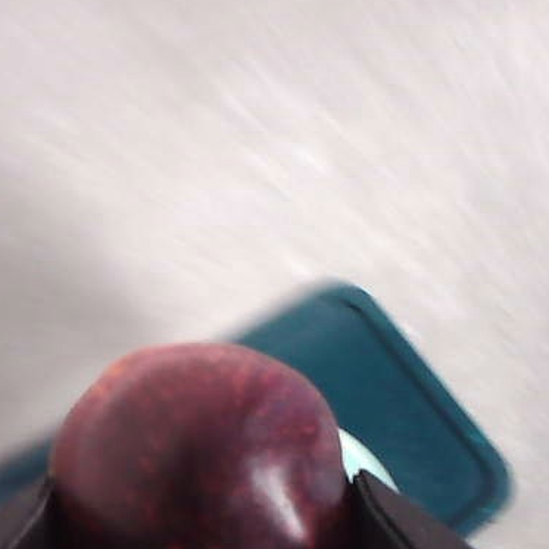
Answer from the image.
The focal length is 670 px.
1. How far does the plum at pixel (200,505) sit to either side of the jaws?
Left 2 millimeters.
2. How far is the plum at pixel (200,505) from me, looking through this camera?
99 millimeters.
